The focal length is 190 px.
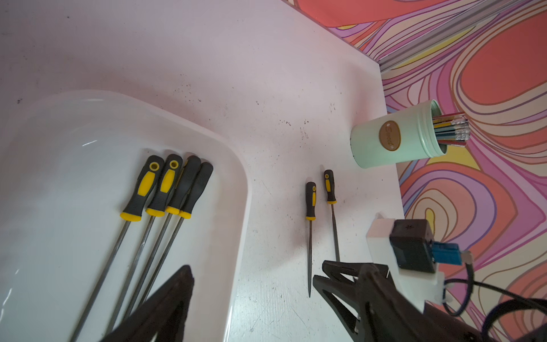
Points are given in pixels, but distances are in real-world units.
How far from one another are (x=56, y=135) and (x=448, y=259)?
322 millimetres

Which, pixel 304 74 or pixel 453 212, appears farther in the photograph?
pixel 453 212

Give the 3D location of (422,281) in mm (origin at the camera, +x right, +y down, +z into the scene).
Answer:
(123, 87, 158)

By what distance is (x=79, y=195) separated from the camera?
0.545 ft

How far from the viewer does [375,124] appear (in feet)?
1.381

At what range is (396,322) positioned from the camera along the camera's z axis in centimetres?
6.5

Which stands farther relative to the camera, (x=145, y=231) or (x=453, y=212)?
(x=453, y=212)

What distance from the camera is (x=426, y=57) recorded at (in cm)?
59.2

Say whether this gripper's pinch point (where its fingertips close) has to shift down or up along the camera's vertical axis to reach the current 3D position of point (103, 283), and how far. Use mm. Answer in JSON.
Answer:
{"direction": "down", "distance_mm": 45}

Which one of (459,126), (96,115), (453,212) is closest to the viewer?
(96,115)

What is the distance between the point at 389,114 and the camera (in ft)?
1.337

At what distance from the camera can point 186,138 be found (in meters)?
0.189

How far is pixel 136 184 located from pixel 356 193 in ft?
1.367

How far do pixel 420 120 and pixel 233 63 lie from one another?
1.117 ft

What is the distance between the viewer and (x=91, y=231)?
16.9 cm

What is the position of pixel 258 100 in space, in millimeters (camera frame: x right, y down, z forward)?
(-25, -103, 307)

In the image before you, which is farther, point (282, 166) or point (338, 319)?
point (338, 319)

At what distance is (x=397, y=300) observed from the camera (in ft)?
0.227

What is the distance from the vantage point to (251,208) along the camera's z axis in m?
0.272

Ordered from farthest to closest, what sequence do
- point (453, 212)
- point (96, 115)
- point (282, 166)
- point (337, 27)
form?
1. point (453, 212)
2. point (337, 27)
3. point (282, 166)
4. point (96, 115)

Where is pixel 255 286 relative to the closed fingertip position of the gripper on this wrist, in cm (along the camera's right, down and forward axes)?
(-2.5, 10.0, 16.5)

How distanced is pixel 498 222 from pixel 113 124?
795mm

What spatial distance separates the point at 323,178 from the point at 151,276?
0.300 m

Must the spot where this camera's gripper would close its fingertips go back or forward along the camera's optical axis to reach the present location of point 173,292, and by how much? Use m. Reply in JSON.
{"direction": "back", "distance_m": 0.018}

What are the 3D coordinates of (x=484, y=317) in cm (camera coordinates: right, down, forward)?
(56.0, 37.2, 50.9)

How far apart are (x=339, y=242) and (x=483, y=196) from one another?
0.444m

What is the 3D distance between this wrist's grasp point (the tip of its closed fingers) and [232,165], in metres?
0.135
